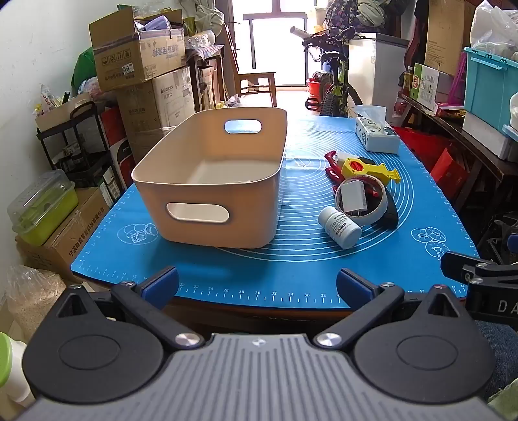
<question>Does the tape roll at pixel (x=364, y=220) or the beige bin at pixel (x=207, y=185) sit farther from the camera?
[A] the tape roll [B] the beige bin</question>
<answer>A</answer>
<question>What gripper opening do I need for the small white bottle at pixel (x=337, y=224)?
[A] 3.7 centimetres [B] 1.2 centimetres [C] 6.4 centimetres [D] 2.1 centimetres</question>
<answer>A</answer>
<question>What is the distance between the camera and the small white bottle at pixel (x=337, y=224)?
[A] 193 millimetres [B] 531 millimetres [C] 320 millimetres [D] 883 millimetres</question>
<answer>C</answer>
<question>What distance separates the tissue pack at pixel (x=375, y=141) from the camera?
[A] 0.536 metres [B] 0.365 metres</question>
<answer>A</answer>
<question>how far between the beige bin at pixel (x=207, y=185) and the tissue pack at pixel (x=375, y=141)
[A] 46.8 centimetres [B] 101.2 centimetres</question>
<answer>A</answer>
